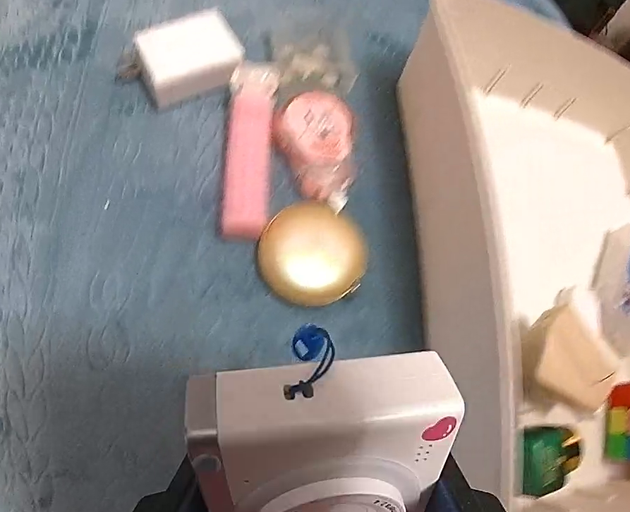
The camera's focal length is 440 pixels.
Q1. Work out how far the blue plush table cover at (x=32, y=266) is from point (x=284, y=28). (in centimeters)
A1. 23.6 centimetres

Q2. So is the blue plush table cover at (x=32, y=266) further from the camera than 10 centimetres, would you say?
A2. yes

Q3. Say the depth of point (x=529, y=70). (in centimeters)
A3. 29.7 centimetres

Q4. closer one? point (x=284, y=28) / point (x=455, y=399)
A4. point (x=455, y=399)

